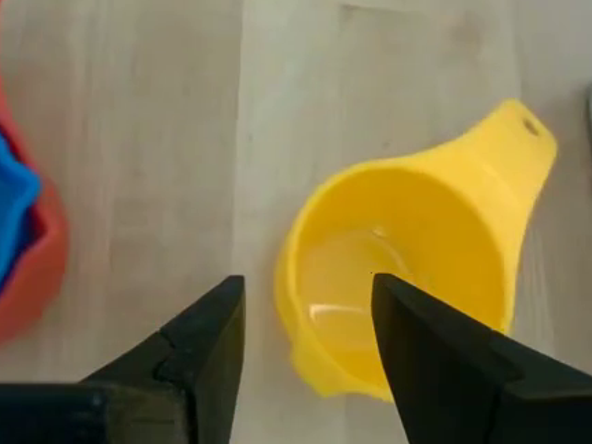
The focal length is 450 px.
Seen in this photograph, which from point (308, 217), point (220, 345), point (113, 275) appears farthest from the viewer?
point (113, 275)

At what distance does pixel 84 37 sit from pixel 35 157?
0.191ft

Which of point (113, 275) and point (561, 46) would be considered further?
point (561, 46)

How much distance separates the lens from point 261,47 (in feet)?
0.667

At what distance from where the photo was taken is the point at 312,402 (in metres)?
0.172

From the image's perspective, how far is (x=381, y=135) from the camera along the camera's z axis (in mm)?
206

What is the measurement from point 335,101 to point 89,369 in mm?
152

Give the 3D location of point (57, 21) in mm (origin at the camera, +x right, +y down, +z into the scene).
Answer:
(-105, -88, 185)

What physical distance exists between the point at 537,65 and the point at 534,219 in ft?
0.276

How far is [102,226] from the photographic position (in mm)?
169

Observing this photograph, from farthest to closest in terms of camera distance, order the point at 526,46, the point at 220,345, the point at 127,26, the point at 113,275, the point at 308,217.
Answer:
the point at 526,46 → the point at 127,26 → the point at 113,275 → the point at 308,217 → the point at 220,345

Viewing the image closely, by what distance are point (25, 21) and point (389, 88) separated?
16.6cm

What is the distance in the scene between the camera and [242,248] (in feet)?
0.590

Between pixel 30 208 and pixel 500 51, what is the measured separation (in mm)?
229

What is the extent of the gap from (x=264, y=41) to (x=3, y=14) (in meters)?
0.114

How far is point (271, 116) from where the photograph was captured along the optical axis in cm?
19.6

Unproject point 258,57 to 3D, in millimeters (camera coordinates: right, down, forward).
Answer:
(-17, -76, 202)

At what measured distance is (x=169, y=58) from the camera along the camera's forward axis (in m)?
0.192

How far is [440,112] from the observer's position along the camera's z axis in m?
0.216

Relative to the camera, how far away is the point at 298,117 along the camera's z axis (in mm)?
199

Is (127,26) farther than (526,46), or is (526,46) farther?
(526,46)

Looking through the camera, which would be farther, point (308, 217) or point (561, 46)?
point (561, 46)

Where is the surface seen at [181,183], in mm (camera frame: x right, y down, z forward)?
(-47, -16, 180)
